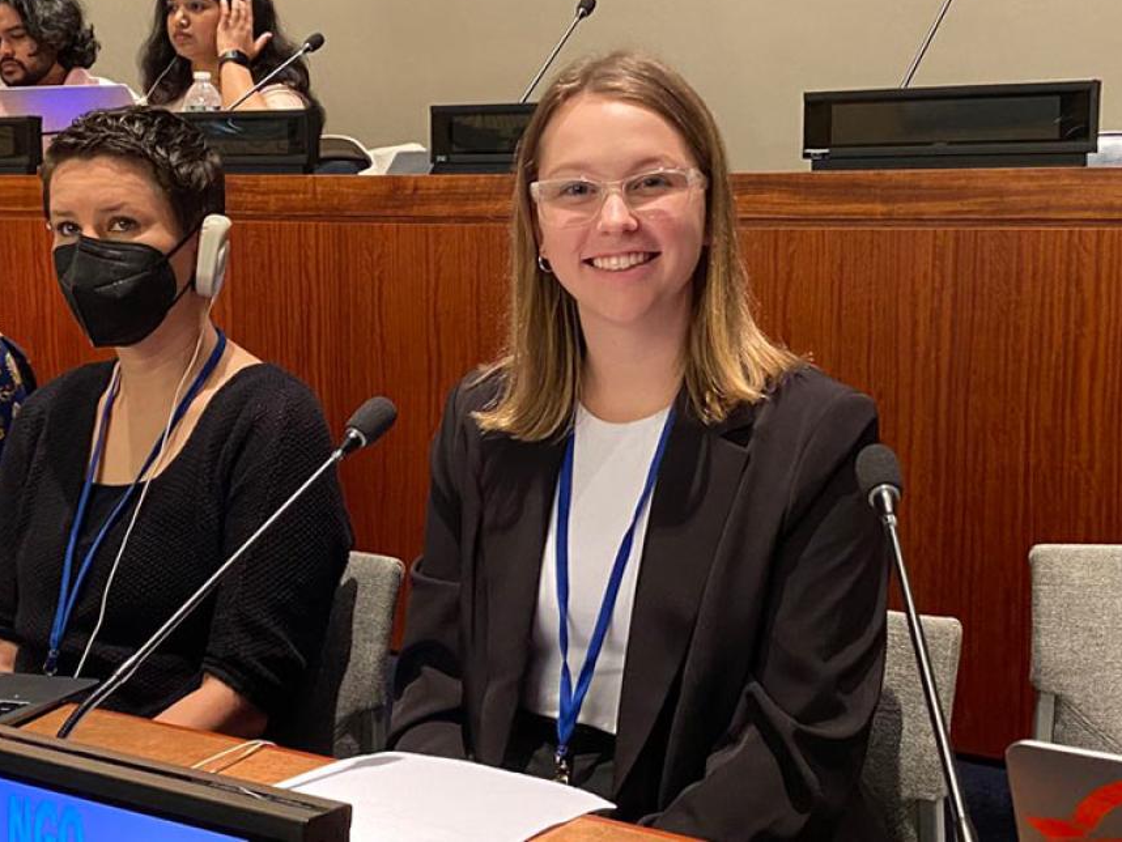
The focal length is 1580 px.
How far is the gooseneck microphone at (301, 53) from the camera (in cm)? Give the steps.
Opposite edges: (226, 106), (324, 35)
Physical size parallel to the image plane ≈ 30.6 cm
Apparent size = √((324 − 226)² + (106 − 35)²) = 121 px
Depth = focal length × physical size / apparent size = 1580 × 30.6 / 121 = 399.6 cm
